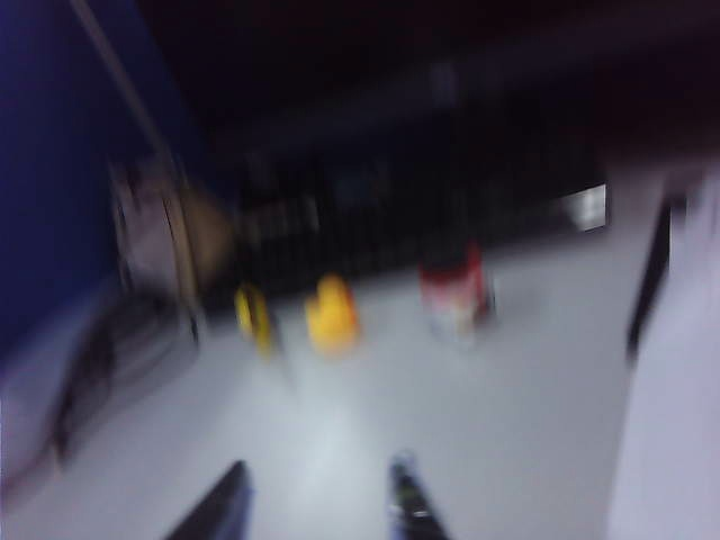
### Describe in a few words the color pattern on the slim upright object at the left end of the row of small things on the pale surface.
yellow and black

### distance camera the point at <456, 293>
(in inches) Answer in JSON.
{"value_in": 15.2}

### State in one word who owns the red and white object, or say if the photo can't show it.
Unknown

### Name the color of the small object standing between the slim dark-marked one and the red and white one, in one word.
Orange

### Find the real distance, not the image one, between the surface at <487, 204> and the surface at <309, 273>. (in inches) Answer in JSON.
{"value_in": 7.6}

### Kindly provide the distance between the point at <456, 293> and the surface at <163, 449>. (in inches) Answer in JSON.
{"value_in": 10.9}

